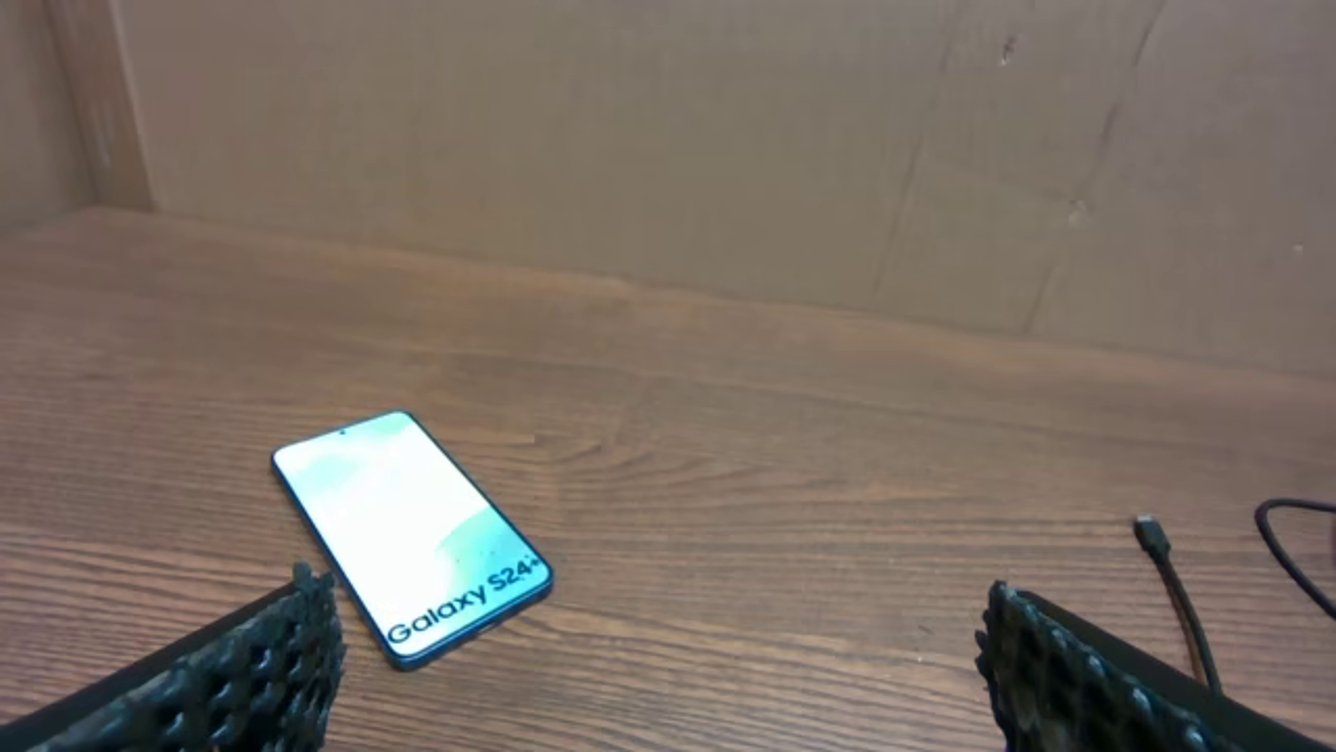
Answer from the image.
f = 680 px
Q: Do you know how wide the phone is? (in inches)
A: 2.9 in
